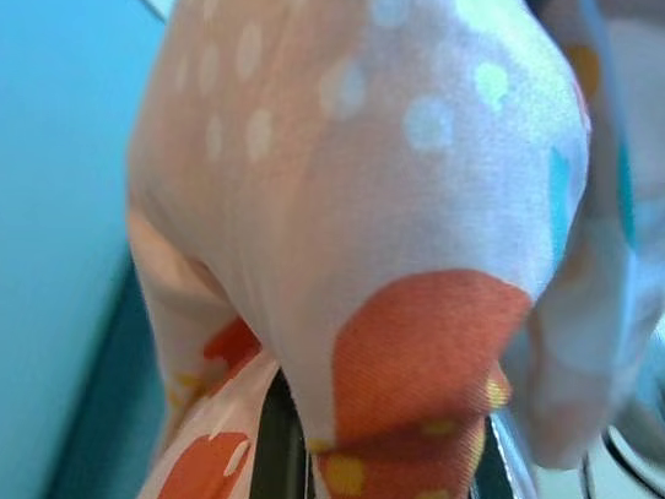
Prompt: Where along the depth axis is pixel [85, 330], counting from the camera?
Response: About 576 millimetres

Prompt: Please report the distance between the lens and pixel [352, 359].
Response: About 61 millimetres

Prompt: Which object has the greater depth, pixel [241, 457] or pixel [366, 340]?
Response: Pixel [241, 457]

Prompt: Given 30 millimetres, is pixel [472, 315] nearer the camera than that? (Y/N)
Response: N

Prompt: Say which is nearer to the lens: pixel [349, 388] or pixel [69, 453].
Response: Pixel [349, 388]

